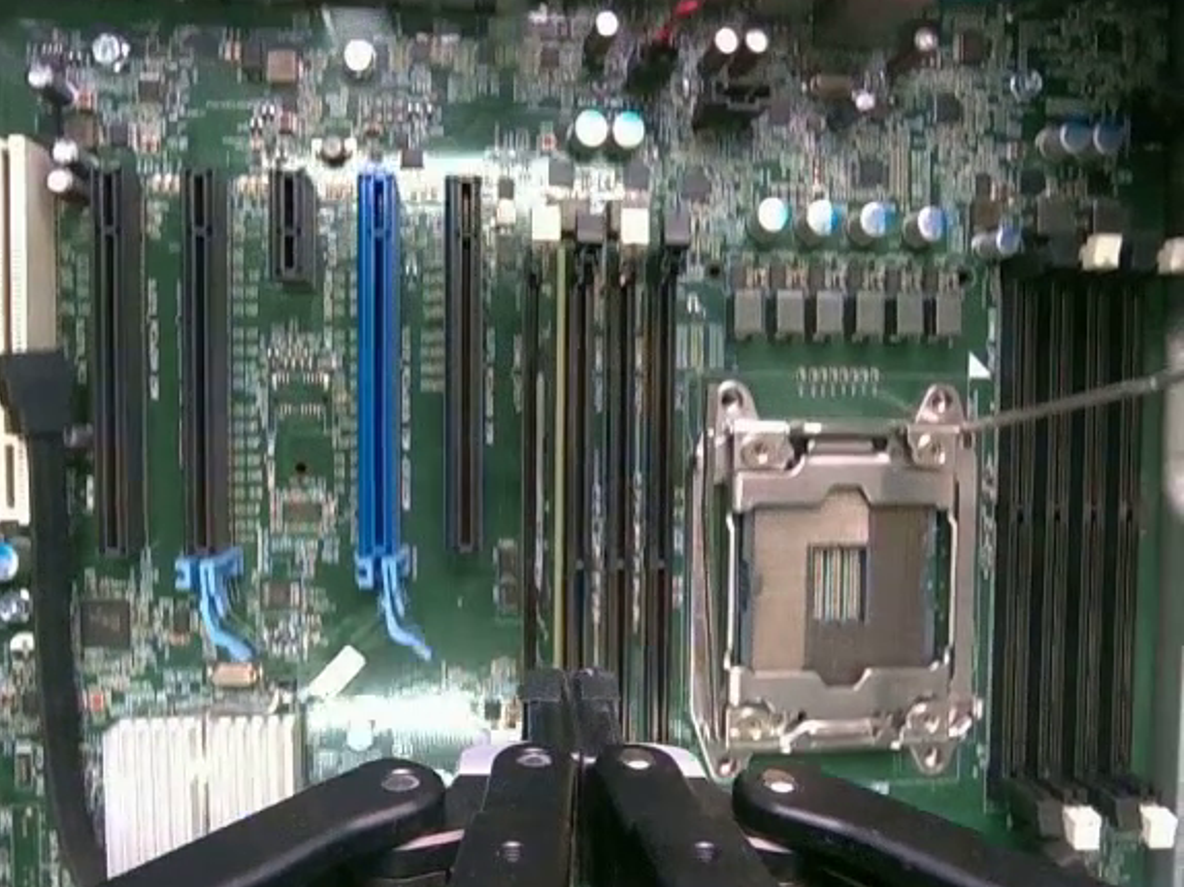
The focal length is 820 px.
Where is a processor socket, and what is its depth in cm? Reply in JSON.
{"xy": [834, 580], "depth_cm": 20.7}
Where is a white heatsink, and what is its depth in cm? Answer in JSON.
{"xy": [205, 789], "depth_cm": 19.0}
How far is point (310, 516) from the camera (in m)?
0.20
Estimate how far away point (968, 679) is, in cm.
21.0
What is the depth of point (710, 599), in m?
0.20
